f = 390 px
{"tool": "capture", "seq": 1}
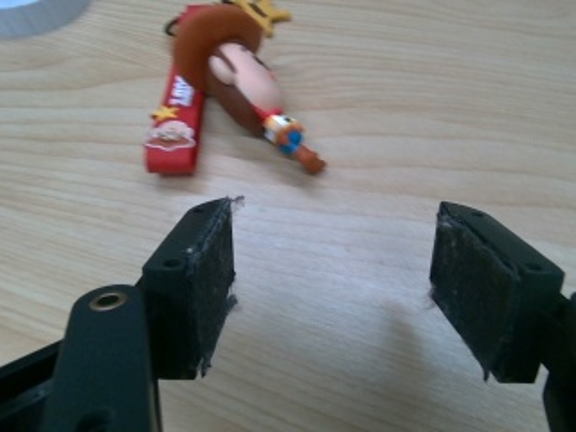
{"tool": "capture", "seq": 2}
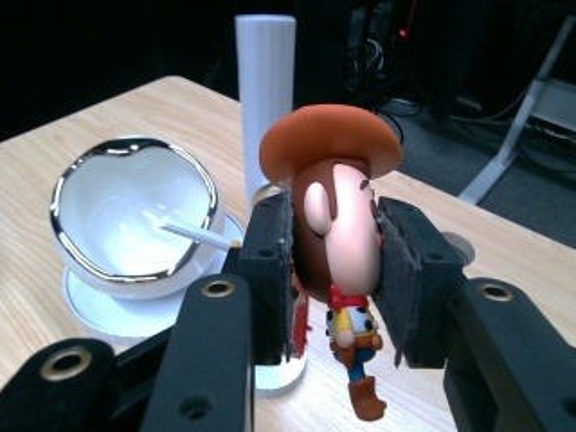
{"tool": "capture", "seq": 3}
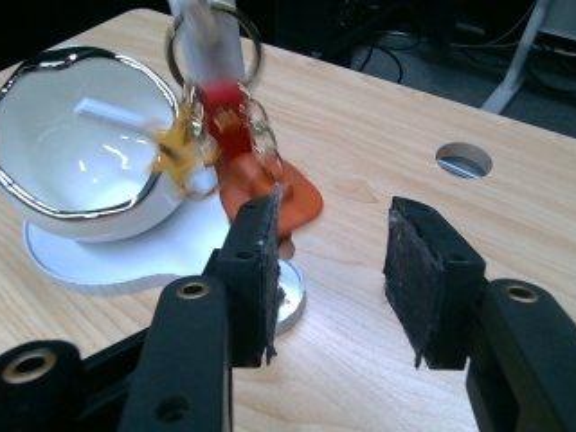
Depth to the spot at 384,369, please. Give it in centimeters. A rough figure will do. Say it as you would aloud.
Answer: Twenty-four centimetres
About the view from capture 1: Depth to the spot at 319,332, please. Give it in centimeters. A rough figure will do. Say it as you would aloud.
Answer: Twelve centimetres
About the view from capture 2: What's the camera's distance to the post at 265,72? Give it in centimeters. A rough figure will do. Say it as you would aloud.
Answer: Fourteen centimetres
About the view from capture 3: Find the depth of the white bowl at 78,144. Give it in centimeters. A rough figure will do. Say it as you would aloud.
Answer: Thirty-one centimetres
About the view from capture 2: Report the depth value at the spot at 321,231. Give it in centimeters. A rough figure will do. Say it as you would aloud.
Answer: Nine centimetres
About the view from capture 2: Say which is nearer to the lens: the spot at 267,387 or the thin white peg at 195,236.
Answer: The thin white peg at 195,236
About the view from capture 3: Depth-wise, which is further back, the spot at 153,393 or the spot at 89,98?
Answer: The spot at 89,98
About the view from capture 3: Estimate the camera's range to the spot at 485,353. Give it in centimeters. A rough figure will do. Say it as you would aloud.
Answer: Seven centimetres
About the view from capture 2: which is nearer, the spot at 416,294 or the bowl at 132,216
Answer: The spot at 416,294
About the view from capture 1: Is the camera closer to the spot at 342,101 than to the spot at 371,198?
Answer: No
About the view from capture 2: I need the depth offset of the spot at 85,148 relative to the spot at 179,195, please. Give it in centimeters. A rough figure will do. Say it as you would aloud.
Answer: Sixteen centimetres
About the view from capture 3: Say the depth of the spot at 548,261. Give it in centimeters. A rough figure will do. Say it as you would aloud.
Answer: Twenty-eight centimetres
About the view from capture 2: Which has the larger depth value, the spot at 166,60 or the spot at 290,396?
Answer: The spot at 166,60
